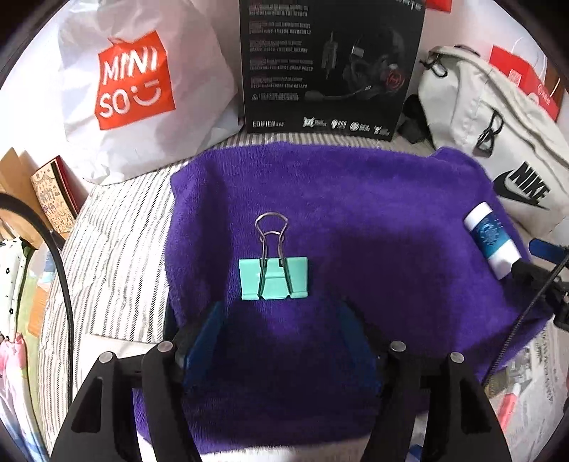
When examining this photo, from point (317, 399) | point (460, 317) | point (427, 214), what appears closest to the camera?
point (317, 399)

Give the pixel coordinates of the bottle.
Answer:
[492,240]

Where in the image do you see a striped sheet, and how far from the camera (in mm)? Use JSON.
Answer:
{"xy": [117, 242], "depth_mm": 167}

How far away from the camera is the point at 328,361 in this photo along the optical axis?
0.375 ft

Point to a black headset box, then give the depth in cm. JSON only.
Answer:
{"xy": [330, 64], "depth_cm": 17.6}

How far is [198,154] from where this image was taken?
22.9 centimetres

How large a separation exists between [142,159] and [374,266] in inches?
9.89

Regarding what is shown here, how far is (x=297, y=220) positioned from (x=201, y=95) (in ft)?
0.52

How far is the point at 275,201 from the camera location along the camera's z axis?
18.1cm

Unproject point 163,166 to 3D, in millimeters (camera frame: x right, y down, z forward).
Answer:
(-142, -97, 222)

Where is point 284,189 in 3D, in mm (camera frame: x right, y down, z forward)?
(3, -50, 185)

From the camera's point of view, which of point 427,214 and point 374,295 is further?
point 427,214

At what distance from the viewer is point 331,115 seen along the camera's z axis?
236mm

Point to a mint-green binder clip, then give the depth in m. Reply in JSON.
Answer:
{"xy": [274, 279], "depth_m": 0.131}

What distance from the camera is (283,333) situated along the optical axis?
0.408 feet

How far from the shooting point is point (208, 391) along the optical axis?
0.10m

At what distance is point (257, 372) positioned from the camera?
111 millimetres

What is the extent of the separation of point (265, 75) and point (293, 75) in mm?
32

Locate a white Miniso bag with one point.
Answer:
(135, 82)

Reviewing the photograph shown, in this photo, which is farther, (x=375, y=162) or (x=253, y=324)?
(x=375, y=162)

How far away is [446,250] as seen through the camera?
158 mm

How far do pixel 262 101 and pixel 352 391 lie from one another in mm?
290

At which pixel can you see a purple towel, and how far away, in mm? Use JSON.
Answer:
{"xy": [373, 213], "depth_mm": 177}
